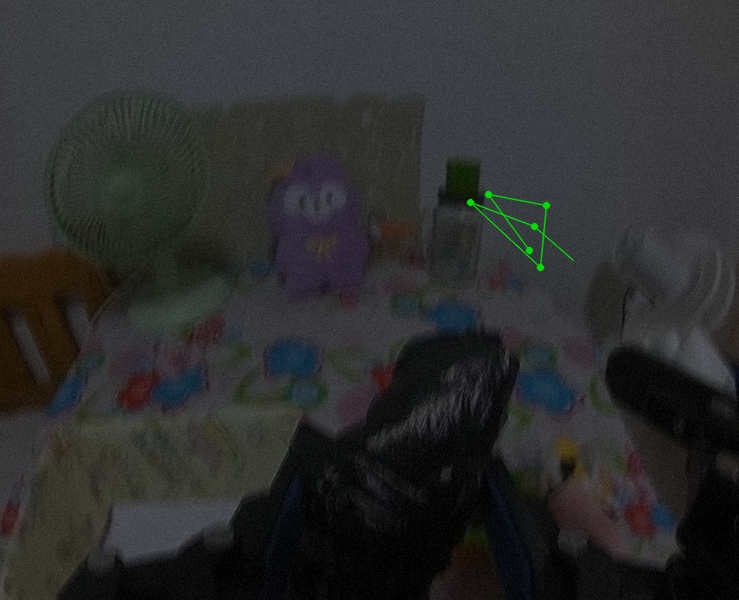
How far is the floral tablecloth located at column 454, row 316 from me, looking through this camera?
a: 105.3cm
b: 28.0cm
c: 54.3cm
c
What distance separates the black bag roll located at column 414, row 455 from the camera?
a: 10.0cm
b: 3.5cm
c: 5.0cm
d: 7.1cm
a
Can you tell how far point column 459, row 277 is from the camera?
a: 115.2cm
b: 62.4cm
b
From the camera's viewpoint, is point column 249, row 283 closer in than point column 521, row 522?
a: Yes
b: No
b
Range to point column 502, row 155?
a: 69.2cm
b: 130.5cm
a
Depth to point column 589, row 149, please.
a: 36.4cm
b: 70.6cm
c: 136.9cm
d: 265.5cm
b
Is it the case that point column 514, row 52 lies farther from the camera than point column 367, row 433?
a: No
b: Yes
b
